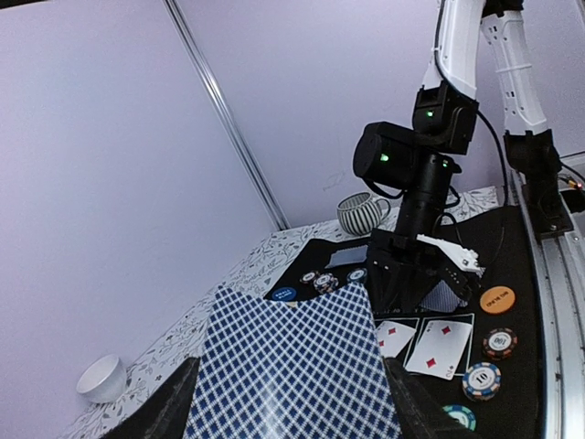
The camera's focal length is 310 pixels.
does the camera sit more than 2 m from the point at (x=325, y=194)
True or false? False
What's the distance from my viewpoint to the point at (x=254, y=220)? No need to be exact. That's 1.00 m.
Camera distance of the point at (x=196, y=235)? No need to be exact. It's roughly 0.82 m from the lens.
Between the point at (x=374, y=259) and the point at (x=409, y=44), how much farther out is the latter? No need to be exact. My estimate is 0.24 m.
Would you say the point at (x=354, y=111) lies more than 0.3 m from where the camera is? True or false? True
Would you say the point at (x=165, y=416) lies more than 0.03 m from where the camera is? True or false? True
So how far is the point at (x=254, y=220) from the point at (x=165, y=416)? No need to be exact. I get 0.94 m.
